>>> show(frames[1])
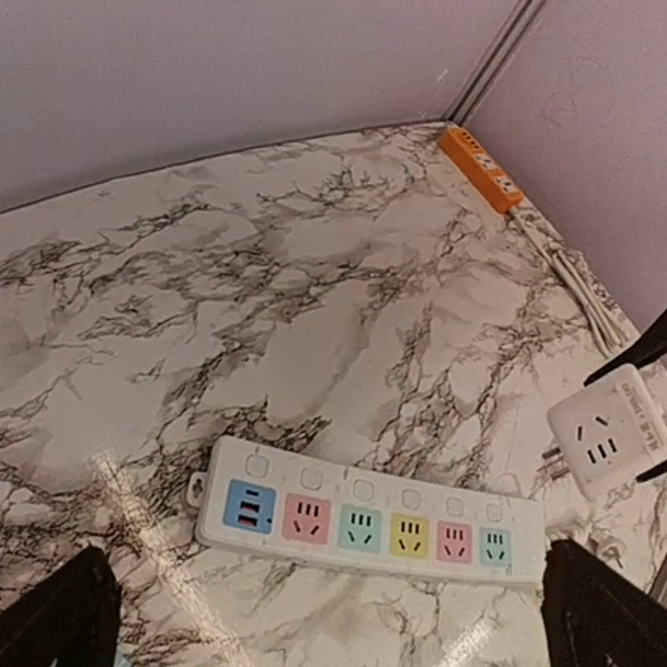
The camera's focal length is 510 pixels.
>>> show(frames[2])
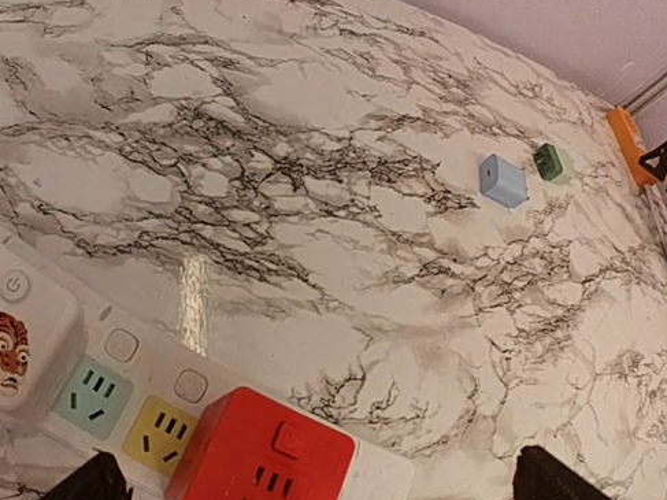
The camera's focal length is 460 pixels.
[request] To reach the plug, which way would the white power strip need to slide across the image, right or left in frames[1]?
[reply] right
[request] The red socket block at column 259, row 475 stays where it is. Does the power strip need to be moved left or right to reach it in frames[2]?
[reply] right
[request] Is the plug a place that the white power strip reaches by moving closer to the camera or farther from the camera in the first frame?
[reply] closer
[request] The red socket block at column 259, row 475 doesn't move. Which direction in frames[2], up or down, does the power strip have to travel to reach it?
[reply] down
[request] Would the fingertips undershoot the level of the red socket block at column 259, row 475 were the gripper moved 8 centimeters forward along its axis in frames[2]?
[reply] no
